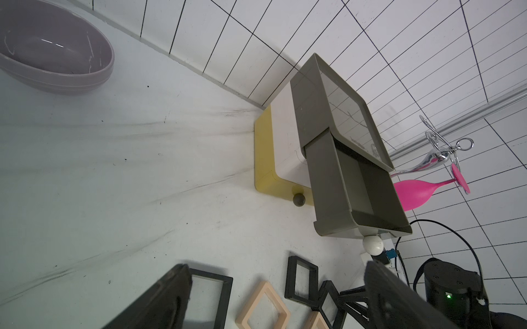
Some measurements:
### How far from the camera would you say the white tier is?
14 inches.

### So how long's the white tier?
8 inches.

